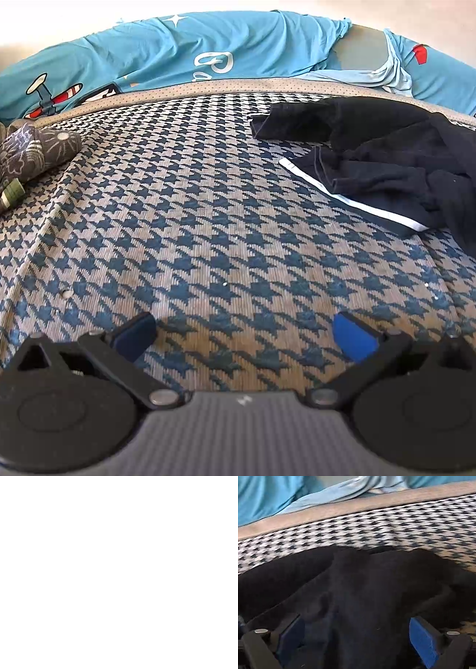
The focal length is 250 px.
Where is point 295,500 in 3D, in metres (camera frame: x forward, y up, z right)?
(0.491, 0.151, -0.130)

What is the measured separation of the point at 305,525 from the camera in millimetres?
470

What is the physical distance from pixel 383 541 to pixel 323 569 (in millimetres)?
143

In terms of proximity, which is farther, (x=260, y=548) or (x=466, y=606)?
(x=260, y=548)

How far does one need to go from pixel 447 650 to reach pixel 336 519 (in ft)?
1.370

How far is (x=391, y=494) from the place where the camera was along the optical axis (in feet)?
1.606

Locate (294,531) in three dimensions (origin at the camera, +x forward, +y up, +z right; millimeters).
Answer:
(461, 79, -121)

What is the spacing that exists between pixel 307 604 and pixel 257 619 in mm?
63

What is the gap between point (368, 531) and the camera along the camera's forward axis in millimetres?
416

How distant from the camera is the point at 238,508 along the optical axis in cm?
48.6

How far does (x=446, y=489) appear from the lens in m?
0.491

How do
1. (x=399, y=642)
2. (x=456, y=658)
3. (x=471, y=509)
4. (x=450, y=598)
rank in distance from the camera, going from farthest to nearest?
(x=471, y=509) > (x=450, y=598) > (x=399, y=642) > (x=456, y=658)

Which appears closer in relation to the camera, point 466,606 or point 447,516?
point 466,606

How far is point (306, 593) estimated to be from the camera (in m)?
0.270

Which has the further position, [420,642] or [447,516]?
[447,516]

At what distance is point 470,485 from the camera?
494 millimetres

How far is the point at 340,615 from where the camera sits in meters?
0.214

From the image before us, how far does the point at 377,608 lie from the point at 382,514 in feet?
0.959

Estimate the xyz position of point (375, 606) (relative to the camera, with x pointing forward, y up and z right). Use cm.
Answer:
(20.1, -2.8, 1.5)

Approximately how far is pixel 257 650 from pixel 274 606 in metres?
0.200

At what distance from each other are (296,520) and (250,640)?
0.425m

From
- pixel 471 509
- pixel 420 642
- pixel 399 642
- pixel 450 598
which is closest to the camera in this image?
pixel 420 642

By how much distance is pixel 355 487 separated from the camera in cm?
47.9
